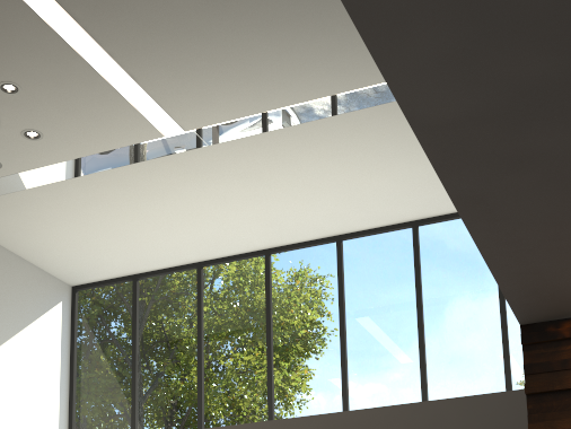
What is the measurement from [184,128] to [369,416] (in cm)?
310

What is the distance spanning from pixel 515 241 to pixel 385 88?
5.05 metres

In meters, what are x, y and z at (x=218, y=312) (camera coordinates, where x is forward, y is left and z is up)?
(11.27, 0.77, -1.11)

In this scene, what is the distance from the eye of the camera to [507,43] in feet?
8.28

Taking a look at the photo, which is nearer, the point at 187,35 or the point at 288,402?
the point at 187,35

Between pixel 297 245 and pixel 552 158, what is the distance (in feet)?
26.9

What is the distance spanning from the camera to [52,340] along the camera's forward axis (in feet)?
38.0

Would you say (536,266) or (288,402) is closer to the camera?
(536,266)

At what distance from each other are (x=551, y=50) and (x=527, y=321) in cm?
203

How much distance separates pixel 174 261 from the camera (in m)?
11.6

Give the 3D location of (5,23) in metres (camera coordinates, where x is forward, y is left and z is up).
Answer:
(7.65, 2.04, 1.34)

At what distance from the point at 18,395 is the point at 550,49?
9249 millimetres

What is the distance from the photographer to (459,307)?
1015 cm

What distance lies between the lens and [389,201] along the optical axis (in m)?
10.3

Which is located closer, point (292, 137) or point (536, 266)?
point (536, 266)

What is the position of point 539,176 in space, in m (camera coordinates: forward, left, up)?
(3.13, -0.79, 0.11)

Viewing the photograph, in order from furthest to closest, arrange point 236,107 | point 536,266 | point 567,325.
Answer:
point 236,107 → point 567,325 → point 536,266

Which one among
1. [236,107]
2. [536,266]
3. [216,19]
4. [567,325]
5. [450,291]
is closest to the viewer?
[536,266]

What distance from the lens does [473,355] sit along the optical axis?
389 inches

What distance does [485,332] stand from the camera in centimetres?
993

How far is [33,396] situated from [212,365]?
2070 millimetres

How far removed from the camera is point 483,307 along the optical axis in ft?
33.0

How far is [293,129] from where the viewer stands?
29.6 feet
